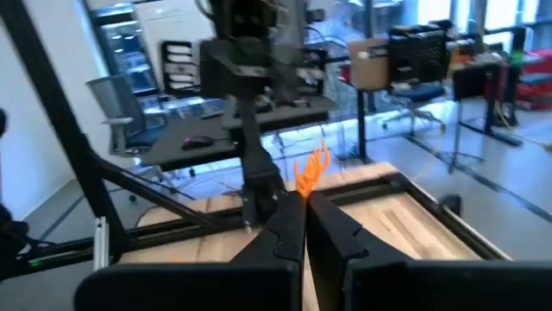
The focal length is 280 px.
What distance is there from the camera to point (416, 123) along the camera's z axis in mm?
3461

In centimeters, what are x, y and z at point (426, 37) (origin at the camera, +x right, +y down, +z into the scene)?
(108.9, -88.1, 208.4)

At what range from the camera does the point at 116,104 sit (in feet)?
8.481

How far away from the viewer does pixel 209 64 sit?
0.281m

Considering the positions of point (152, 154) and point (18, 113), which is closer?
point (152, 154)

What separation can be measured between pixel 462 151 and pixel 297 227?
315.0cm

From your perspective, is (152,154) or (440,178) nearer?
(152,154)

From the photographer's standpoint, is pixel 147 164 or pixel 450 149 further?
pixel 450 149

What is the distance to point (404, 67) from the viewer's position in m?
2.139

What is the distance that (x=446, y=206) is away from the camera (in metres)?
0.617

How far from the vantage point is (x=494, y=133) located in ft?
9.468

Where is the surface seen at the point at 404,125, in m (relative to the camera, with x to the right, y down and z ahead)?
(1.515, -0.360, 3.424)

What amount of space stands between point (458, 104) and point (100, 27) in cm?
402.9

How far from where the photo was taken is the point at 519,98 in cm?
336.8

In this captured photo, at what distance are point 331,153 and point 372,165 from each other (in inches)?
83.84

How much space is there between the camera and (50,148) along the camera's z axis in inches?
119.95

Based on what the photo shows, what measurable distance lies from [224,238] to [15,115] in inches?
125.99

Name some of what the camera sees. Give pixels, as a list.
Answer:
- orange trinket (310, 171)
